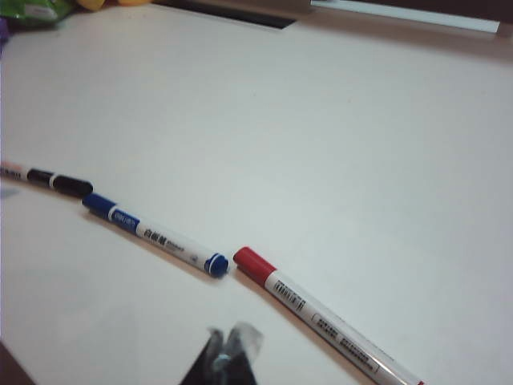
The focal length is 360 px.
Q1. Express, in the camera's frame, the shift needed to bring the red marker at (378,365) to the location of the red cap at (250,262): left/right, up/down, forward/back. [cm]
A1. 7.2 left, 4.5 up and 5.5 forward

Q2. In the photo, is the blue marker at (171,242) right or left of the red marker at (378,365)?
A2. left

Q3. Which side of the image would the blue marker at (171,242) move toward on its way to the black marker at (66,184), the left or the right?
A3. left

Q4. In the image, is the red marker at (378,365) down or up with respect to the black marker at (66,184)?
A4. down

